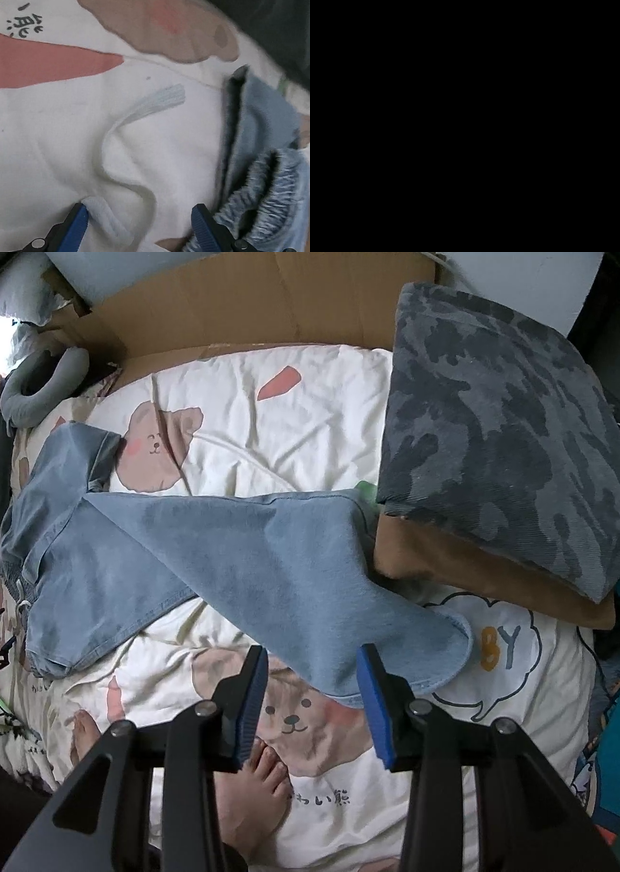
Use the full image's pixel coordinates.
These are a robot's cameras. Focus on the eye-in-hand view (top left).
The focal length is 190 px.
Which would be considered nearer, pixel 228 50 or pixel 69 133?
pixel 69 133

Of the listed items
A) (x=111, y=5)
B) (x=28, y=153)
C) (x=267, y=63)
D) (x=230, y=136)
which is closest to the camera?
(x=28, y=153)

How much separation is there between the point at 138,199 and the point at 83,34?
124 millimetres

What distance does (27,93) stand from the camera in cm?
9.0

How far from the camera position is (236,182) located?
0.161 m

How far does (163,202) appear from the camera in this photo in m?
0.137

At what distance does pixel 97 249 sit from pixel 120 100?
0.349 feet

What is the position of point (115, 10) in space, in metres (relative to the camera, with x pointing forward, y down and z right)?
(0.128, -0.096, -0.029)

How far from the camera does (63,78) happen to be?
10.4 centimetres

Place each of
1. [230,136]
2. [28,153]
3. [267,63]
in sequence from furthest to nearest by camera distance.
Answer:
[267,63], [230,136], [28,153]

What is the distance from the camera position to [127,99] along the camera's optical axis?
129 mm

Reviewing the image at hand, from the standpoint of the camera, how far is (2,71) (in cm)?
8.0

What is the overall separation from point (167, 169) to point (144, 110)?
50mm

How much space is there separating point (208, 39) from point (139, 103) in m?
0.126

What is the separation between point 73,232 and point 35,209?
3.3 cm

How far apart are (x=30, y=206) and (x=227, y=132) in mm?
181

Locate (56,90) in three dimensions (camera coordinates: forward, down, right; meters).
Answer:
(0.100, -0.024, -0.059)

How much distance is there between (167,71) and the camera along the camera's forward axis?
151 mm

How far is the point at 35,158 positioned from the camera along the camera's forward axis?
90 millimetres

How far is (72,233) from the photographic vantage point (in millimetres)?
75

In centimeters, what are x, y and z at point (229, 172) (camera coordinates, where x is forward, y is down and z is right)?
(16.0, 4.1, 7.1)

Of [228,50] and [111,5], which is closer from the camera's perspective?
[111,5]

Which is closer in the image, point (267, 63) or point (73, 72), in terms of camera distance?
point (73, 72)
